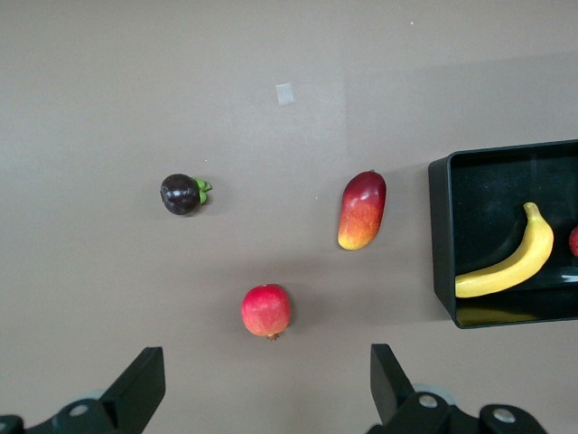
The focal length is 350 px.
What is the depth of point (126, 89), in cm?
54.8
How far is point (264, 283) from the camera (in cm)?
58.3
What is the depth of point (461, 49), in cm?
52.2
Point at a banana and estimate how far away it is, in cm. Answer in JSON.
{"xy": [525, 262], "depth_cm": 52.6}
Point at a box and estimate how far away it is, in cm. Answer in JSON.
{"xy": [480, 187], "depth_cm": 54.9}
